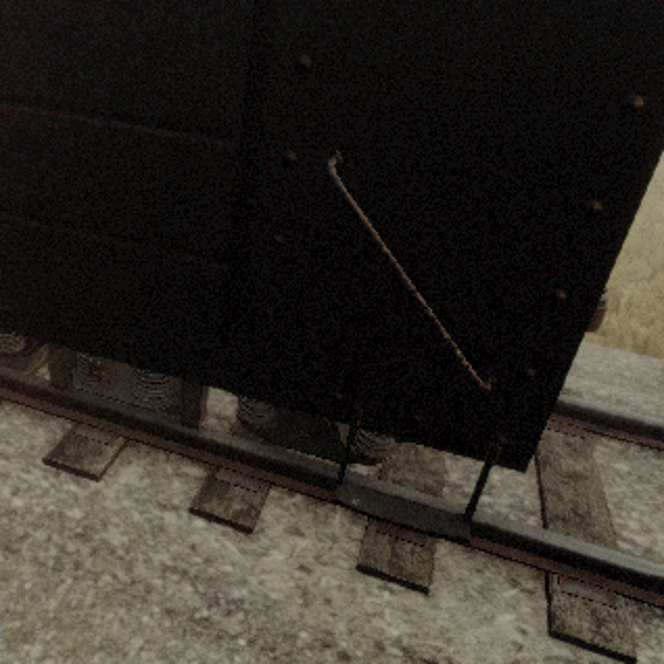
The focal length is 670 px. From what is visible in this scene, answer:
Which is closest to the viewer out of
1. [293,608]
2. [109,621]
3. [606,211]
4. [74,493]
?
[606,211]

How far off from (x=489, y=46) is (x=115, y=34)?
132 centimetres

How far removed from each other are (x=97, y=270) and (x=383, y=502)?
1.68m

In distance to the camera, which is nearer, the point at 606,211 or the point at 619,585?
the point at 606,211

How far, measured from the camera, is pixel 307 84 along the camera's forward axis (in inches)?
94.2

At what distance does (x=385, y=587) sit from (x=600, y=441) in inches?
93.0

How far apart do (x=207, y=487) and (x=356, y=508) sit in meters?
1.28

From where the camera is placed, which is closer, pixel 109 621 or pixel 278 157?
pixel 278 157

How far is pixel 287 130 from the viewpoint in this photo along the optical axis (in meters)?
2.48

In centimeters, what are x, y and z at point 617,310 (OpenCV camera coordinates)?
(331, -27, 897)

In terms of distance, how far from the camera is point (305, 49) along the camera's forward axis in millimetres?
2340

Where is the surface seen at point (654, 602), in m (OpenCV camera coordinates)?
(1.65, 1.44, 3.98)

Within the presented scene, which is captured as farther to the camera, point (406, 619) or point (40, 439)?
point (40, 439)

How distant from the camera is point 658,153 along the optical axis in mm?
2346

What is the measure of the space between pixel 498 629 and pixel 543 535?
612 mm

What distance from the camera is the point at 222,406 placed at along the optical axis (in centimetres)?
481

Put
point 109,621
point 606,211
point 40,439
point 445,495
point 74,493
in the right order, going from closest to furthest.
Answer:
point 606,211 → point 109,621 → point 74,493 → point 40,439 → point 445,495

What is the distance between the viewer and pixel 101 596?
3417 mm

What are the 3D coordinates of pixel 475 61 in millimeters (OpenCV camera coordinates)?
(431, -873, 2291)

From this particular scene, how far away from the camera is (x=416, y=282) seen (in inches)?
105

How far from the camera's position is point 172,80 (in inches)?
96.7

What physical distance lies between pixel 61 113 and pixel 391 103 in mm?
1316

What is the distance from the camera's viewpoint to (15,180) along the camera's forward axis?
9.04 feet
